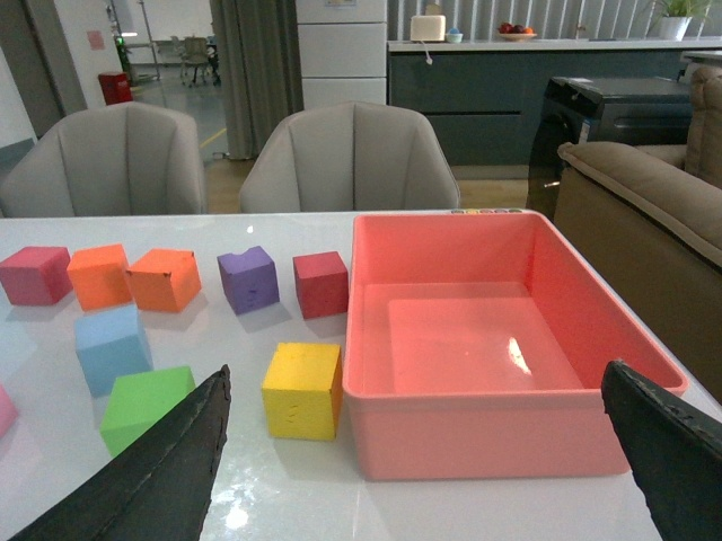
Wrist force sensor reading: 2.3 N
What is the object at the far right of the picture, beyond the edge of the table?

It is a brown sofa.

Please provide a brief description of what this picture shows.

The picture shows a white table bearing several coloured blocks and an empty plastic bin, with dark gripper fingers in the foreground and chairs, a sofa and a counter behind the table.

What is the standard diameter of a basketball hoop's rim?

The standard inside diameter of a basketball rim is 18 inches, or about 46 centimetres.

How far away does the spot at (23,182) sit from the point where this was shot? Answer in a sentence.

From where the picture was taken, the spot at (23,182) is about 1037 mm away.

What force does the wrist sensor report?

The wrist sensor reports a force of 2.3 N.

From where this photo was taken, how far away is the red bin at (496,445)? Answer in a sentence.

The red bin at (496,445) appears at a camera distance of 340 mm.

